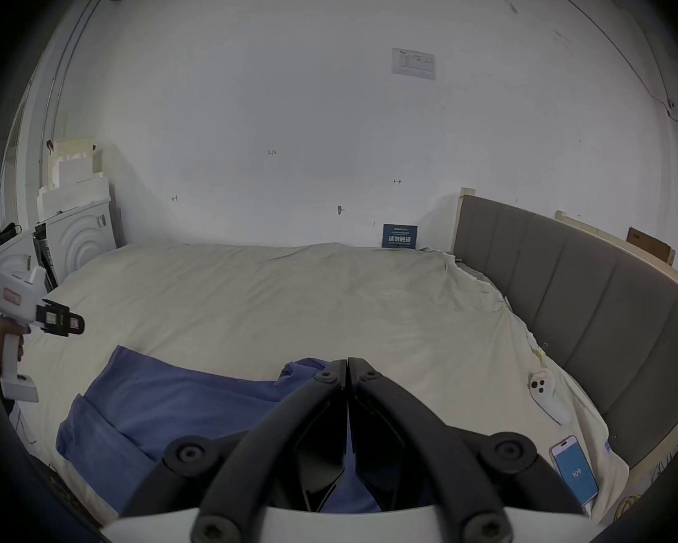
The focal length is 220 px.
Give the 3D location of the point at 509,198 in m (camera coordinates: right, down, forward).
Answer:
(0.954, -0.407, 0.969)

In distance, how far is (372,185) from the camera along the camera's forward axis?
39.61 inches

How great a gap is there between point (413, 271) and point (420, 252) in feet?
0.899

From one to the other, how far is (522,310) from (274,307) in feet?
2.270

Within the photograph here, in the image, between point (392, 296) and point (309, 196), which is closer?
point (392, 296)

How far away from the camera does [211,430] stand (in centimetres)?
25.8

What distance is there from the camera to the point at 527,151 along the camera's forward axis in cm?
84.0

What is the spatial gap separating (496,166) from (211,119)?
153.0 cm

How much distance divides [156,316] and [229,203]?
0.747 m

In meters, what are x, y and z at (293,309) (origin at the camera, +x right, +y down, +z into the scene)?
(-0.120, 0.100, 0.581)

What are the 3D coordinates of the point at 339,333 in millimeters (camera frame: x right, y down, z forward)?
(-1, 142, 499)

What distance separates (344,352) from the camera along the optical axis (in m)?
0.447

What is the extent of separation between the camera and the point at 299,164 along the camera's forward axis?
3.210ft

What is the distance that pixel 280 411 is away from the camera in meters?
0.064

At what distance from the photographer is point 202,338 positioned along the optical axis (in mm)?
451

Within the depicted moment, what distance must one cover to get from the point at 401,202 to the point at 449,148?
0.379 metres

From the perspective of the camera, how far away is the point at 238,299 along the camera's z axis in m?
0.612

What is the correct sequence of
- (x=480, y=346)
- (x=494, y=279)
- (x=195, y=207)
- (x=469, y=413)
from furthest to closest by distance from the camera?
1. (x=195, y=207)
2. (x=494, y=279)
3. (x=480, y=346)
4. (x=469, y=413)

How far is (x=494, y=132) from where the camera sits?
0.831 m

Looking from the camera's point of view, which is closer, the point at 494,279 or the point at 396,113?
the point at 494,279

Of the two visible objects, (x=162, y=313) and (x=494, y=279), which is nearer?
(x=162, y=313)

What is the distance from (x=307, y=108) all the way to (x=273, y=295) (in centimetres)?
86.0

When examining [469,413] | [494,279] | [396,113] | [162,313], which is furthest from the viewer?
[396,113]
